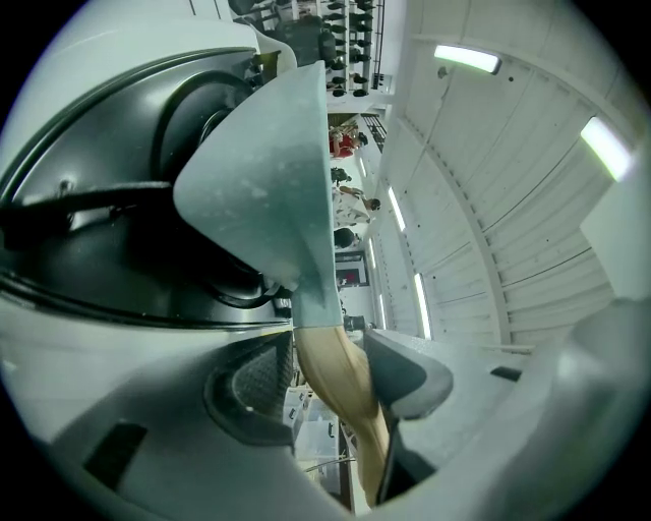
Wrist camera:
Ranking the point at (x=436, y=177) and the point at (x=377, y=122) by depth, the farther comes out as the point at (x=377, y=122).
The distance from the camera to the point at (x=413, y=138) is 2.24 metres.
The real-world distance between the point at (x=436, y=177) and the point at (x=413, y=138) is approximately 0.95 metres.
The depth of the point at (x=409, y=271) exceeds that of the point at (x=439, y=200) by 1.15 metres.
